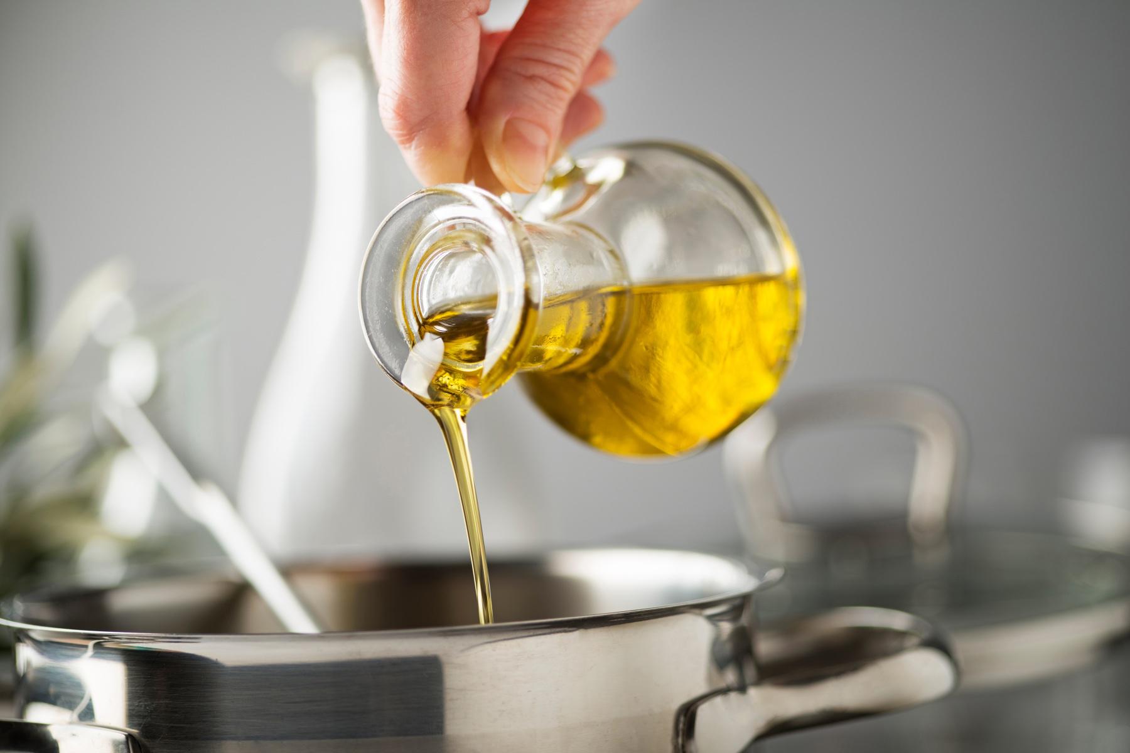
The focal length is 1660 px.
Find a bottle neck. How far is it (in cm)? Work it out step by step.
Pixel: (478, 293)
Edges: (363, 300), (625, 282)
Size in pixels = sqrt((625 - 363)^2 + (300 - 282)^2) = 263 px
Physical size ≈ 6.2 cm
Depth = focal length * physical size / size in pixels = 1660 * 6.2 / 263 = 39.1 cm
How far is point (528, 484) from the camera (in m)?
0.69
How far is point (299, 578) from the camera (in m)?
0.46
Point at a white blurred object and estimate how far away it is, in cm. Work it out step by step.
Pixel: (337, 387)
Edges: (310, 35), (387, 550)
Size in pixels = sqrt((387 - 310)^2 + (550 - 35)^2) = 521 px
Physical size ≈ 21.4 cm
Depth = focal length * physical size / size in pixels = 1660 * 21.4 / 521 = 68.2 cm
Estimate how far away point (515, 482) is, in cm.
68.8
